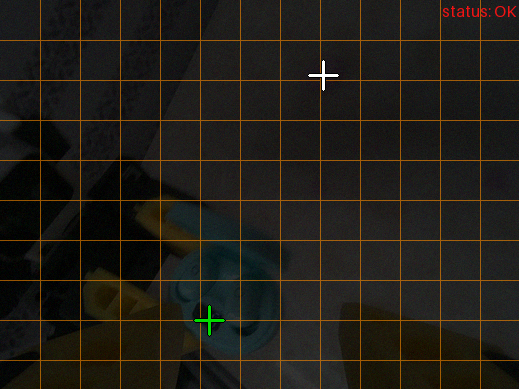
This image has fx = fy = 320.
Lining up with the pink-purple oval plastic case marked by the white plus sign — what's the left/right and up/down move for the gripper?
Right by 3.6 inches; up by 1.3 inches
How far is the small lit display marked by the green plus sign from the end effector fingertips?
2.1 inches
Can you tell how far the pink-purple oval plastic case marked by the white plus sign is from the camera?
17.9 inches
